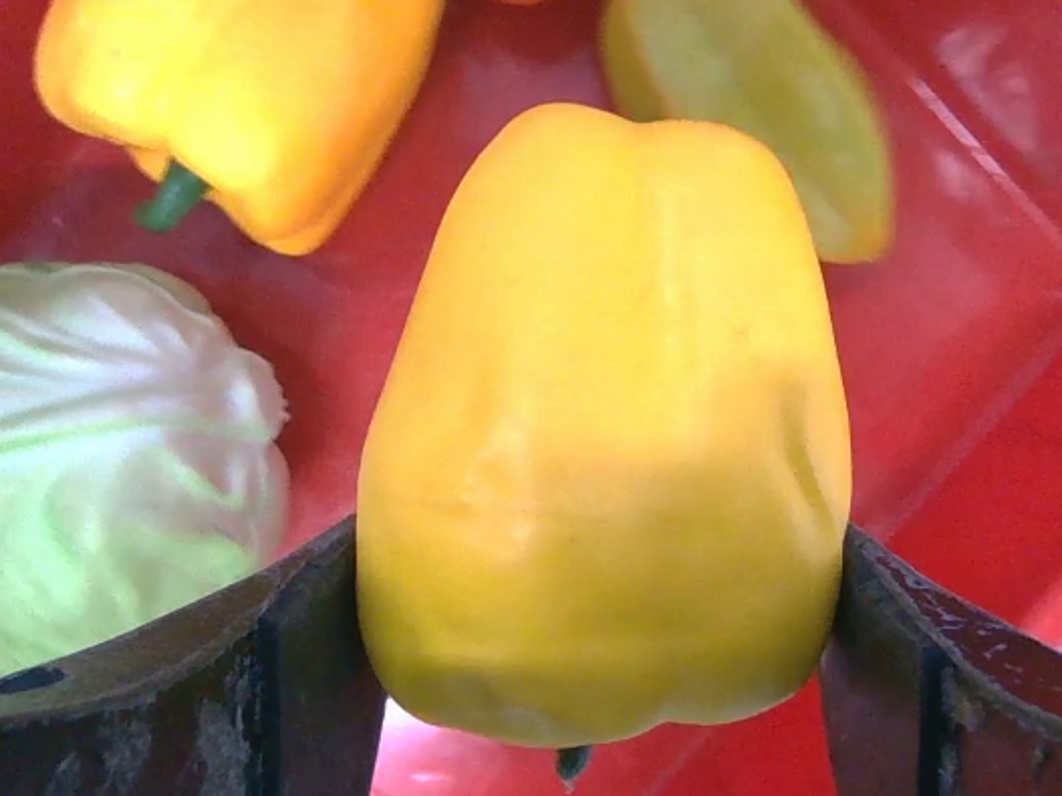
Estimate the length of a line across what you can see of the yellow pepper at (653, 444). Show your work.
Physical size ≈ 6.2 cm
Edge pixels: (378, 404), (850, 473)
Size in the image = sqrt((850 - 378)^2 + (473 - 404)^2) = 477 px
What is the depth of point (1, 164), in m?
0.216
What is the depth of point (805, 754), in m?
0.244
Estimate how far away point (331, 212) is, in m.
0.206
